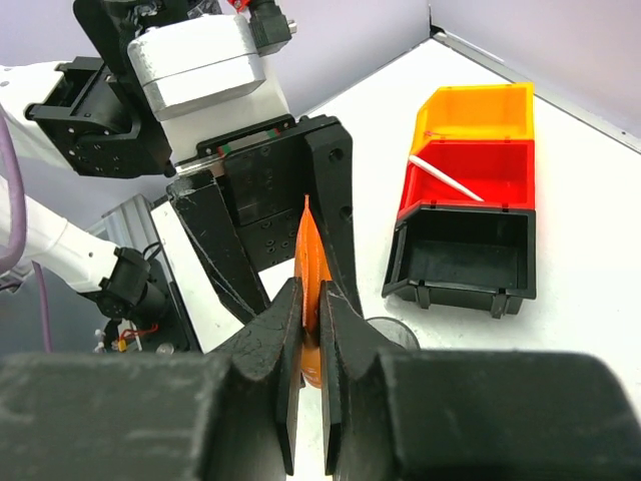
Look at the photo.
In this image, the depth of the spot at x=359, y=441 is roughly 5.0 centimetres.
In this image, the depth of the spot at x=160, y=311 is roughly 62.0 centimetres.
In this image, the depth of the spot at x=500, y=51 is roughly 75.7 centimetres.
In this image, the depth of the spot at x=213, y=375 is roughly 3.5 centimetres.
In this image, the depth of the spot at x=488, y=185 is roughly 60.5 centimetres.
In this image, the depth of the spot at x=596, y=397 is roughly 3.1 centimetres.
